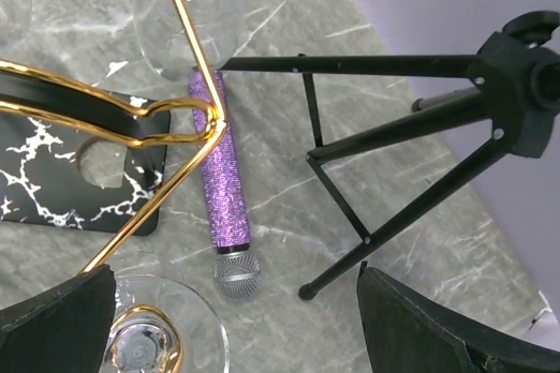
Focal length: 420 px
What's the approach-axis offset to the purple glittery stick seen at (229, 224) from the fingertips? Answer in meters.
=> 0.195 meters.
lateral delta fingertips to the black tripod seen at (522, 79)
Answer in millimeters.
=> 145 millimeters right.
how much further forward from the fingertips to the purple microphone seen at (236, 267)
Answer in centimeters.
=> 15.9 centimeters.
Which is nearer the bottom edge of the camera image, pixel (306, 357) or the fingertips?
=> Pixel (306, 357).
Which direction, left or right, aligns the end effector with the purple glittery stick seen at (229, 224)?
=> Left.
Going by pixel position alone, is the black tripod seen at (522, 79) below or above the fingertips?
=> Above.
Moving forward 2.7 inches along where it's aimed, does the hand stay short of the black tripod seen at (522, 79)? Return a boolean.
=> True
